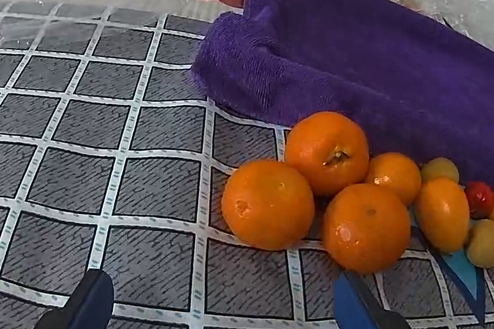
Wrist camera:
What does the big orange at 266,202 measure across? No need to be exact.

4 cm

